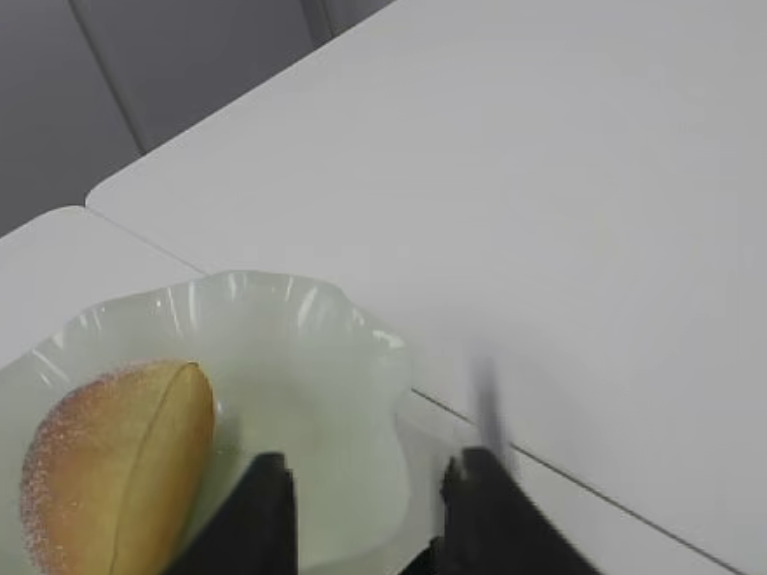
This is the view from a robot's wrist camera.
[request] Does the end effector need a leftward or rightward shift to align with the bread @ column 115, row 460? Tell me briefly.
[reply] To reach the bread @ column 115, row 460, the hand has to go left.
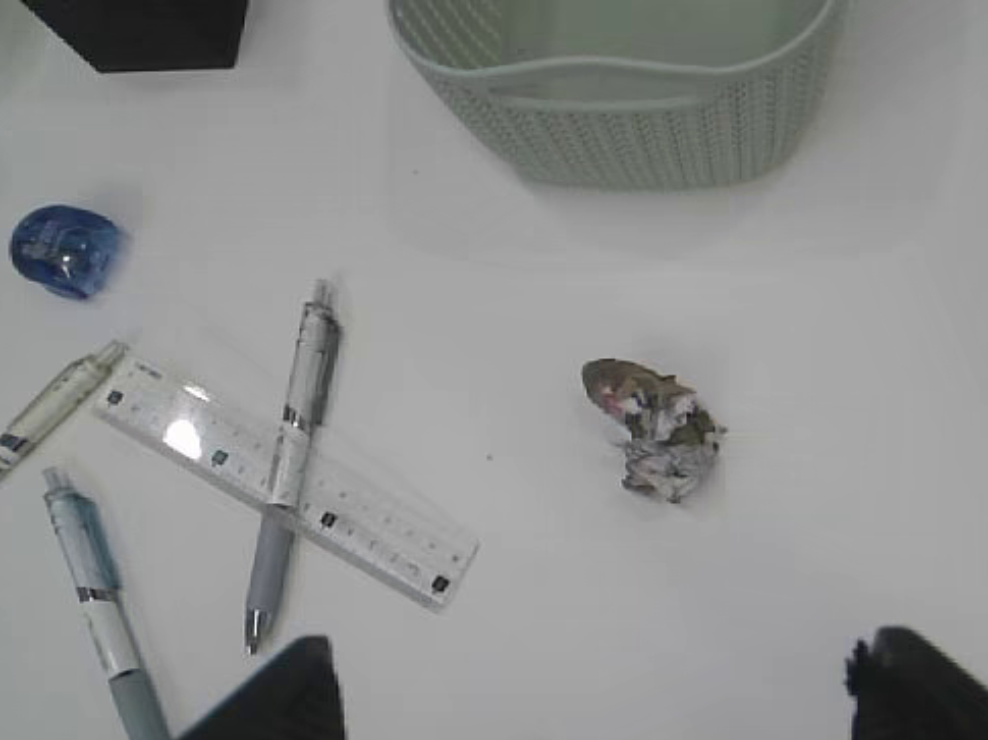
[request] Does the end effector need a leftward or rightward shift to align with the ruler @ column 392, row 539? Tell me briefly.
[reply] To reach the ruler @ column 392, row 539, the hand has to go left.
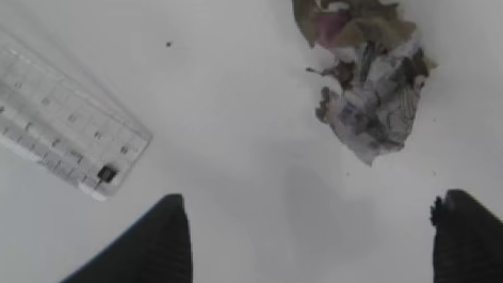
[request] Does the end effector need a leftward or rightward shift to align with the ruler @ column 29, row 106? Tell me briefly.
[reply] To reach the ruler @ column 29, row 106, the hand has to go left.
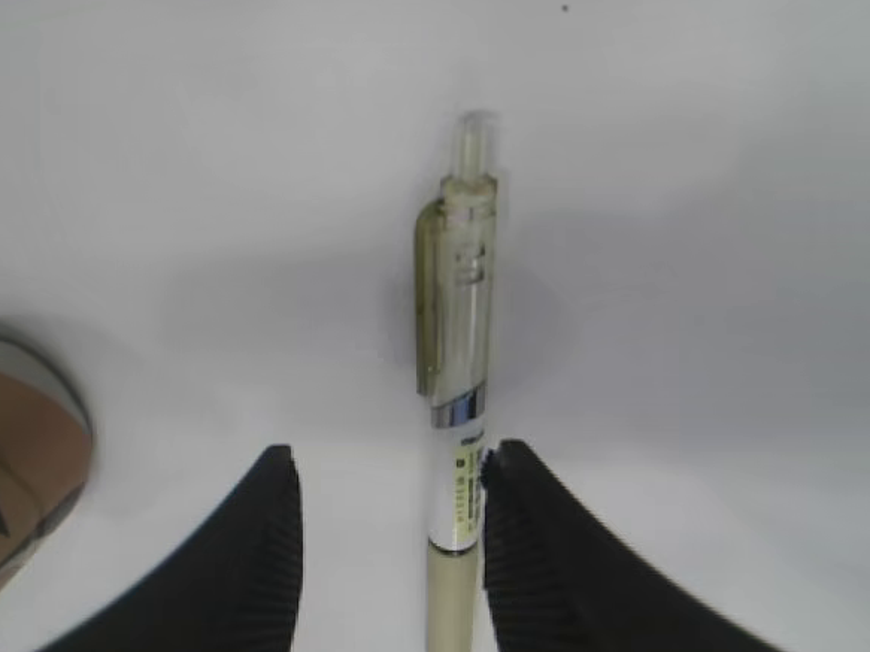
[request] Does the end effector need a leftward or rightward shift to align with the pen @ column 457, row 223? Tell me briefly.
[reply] To reach the pen @ column 457, row 223, the hand has to go right.
